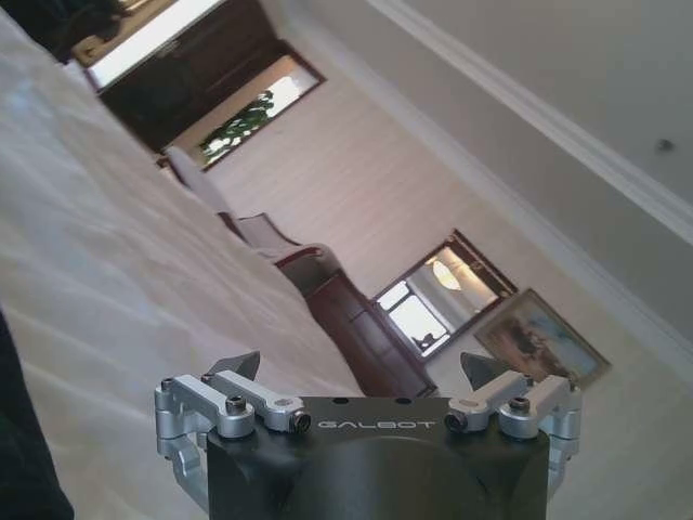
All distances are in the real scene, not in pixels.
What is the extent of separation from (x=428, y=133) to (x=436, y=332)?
76.50 inches

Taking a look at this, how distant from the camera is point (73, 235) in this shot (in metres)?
0.409

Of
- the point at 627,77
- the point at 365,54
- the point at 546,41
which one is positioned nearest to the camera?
the point at 627,77

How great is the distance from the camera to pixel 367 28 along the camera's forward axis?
12.933 feet

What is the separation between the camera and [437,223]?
151.66 inches

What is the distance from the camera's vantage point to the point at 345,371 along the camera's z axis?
4.666 feet

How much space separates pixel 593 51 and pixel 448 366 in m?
2.337

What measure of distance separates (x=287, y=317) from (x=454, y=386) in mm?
2628

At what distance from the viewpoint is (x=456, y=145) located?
3977 millimetres

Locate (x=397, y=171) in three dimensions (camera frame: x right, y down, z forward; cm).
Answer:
(54.6, -89.7, 412.8)

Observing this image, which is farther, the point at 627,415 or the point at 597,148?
the point at 627,415

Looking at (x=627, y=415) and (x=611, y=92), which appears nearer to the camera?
(x=611, y=92)

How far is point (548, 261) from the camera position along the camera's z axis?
351.0cm

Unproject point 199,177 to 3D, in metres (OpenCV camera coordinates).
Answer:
(-1.318, -0.807, 3.933)

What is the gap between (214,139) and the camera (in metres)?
5.127

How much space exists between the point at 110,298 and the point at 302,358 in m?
0.591

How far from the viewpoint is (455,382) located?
11.025ft

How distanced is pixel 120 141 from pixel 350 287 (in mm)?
2596

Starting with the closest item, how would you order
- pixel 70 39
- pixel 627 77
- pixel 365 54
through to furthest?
pixel 627 77
pixel 70 39
pixel 365 54

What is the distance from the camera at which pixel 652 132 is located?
2.272m

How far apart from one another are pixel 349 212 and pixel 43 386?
152.91 inches

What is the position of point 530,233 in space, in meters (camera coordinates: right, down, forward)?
(1.609, -0.260, 3.615)

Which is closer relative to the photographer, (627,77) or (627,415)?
(627,77)
